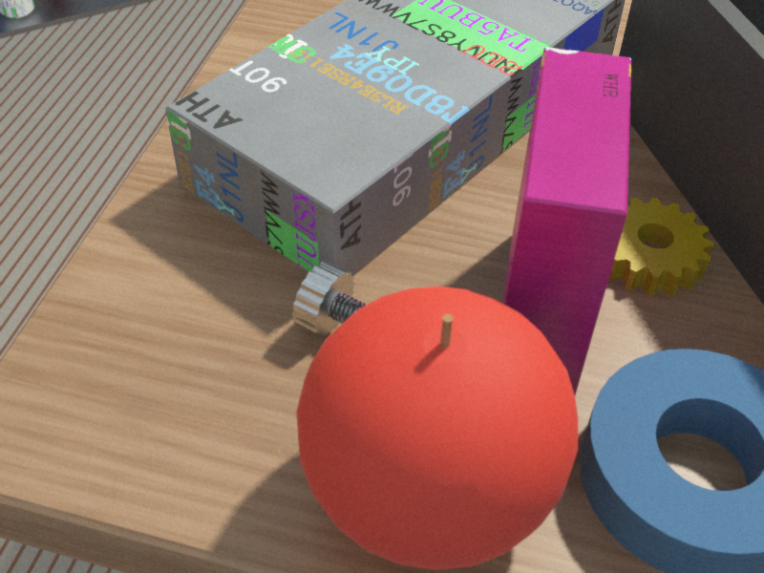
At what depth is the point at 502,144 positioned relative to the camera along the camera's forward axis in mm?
395

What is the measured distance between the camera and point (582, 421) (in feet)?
1.02

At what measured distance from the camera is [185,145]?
0.36 m

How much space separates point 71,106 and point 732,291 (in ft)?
5.26

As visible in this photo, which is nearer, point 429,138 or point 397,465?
point 397,465

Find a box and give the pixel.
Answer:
(571, 199)

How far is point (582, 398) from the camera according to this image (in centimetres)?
31.7

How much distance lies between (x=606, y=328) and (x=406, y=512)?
0.436ft

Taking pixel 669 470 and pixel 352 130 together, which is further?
pixel 352 130

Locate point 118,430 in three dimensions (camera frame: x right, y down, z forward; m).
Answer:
(-0.083, 0.045, 0.305)

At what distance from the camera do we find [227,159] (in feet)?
1.13

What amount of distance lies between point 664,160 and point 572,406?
17.5 cm

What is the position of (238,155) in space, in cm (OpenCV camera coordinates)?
(-5.0, -4.6, 33.7)

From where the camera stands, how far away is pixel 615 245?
263 mm

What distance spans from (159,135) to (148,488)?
0.552ft

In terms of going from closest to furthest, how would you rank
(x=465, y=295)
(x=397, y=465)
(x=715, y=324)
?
(x=397, y=465) < (x=465, y=295) < (x=715, y=324)

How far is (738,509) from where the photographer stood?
26.9 centimetres

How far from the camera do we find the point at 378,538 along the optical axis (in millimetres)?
243
